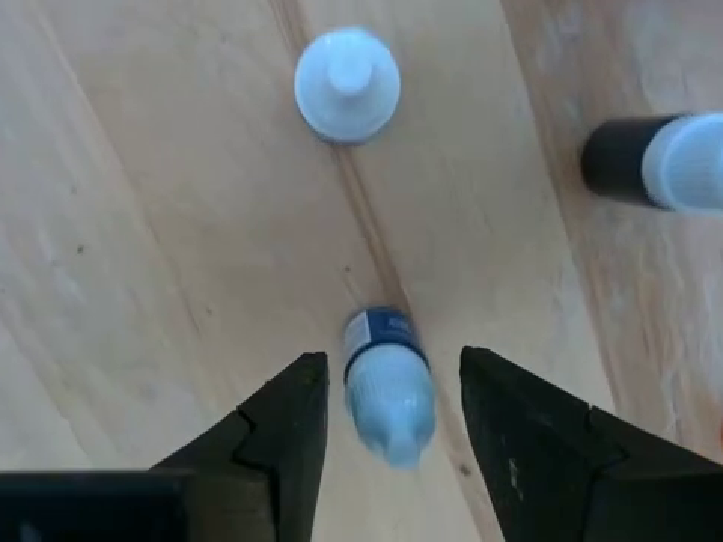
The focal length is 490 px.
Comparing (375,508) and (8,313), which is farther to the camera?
(375,508)

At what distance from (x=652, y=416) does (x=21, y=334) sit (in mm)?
170

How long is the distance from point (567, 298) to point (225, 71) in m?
0.098

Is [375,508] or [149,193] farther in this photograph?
[375,508]

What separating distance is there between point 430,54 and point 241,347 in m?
0.083

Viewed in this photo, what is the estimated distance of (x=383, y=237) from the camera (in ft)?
0.388

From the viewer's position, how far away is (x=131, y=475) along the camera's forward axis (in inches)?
1.38

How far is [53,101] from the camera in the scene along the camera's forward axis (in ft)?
0.348

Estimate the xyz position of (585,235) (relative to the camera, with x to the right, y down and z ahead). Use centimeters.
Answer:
(5.4, -0.9, 12.0)

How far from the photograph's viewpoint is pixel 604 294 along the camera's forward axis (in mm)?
125

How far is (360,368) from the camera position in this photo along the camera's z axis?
0.094m

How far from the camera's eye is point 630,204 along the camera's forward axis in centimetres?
10.9

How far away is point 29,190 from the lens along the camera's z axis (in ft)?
0.365

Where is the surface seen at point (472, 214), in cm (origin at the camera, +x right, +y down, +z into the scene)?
(2.6, -1.3, 11.8)

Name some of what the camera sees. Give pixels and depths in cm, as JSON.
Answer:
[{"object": "blue-labelled bottle", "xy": [387, 395], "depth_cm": 8.7}]

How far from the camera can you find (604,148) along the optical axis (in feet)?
0.351

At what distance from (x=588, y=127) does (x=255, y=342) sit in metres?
0.095
